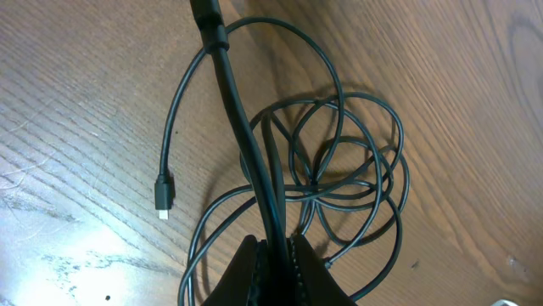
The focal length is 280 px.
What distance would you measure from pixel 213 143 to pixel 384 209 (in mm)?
196

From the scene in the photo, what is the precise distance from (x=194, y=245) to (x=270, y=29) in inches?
7.21

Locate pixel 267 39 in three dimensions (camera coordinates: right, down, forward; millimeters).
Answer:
(-5, -91, 219)

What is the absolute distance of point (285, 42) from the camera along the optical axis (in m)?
0.225

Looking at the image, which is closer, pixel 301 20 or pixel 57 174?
pixel 57 174

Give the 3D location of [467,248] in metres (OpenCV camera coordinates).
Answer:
(0.255, 0.126, 0.360)

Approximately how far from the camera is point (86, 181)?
0.188 meters

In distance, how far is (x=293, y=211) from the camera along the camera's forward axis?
253mm

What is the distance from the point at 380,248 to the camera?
301 mm

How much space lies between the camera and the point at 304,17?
228mm

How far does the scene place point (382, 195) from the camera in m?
0.279

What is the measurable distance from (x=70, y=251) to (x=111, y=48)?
14.3cm

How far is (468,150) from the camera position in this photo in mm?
331

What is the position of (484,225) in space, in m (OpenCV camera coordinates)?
(0.284, 0.097, 0.367)

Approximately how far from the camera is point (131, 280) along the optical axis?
0.210 meters

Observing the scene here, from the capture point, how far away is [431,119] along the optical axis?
0.300 m

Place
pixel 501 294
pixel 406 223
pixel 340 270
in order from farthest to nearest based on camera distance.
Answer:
pixel 501 294, pixel 406 223, pixel 340 270

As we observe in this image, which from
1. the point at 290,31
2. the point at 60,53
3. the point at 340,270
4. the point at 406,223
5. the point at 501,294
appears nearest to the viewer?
the point at 60,53

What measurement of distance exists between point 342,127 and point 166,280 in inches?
7.87

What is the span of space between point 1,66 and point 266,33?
0.172 metres

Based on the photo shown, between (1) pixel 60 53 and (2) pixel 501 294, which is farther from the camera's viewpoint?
(2) pixel 501 294

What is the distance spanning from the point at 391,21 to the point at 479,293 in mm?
393

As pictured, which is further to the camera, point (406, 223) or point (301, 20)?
point (406, 223)
